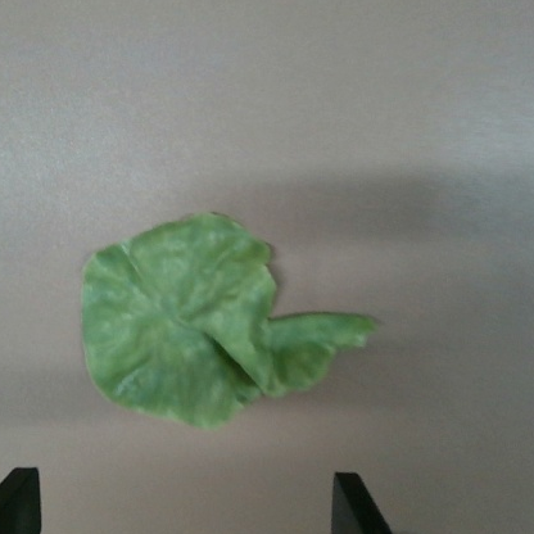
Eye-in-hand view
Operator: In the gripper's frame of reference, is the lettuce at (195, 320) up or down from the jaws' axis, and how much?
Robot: 49 mm up
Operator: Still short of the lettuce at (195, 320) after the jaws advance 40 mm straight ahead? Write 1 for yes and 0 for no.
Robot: 1
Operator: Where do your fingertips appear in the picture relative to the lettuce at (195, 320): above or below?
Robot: below
